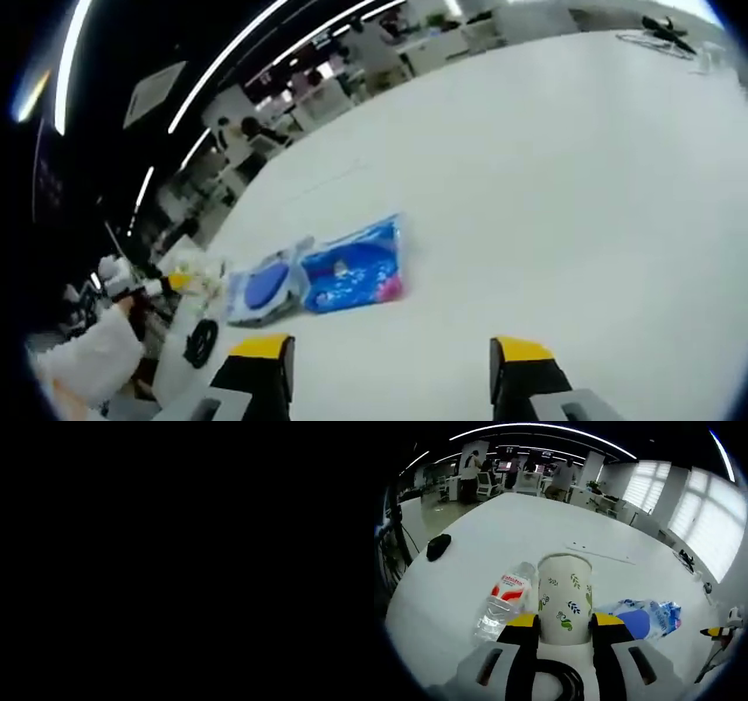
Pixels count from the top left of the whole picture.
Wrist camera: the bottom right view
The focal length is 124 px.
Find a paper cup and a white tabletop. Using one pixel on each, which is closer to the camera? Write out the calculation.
Paper cup: at (564, 599), depth ≈ 9.0 cm
White tabletop: at (520, 532), depth ≈ 37.5 cm
Depths: 9.0 < 37.5
Closer: paper cup
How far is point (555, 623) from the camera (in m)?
0.084
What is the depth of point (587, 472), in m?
4.508
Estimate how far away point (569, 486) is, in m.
2.338
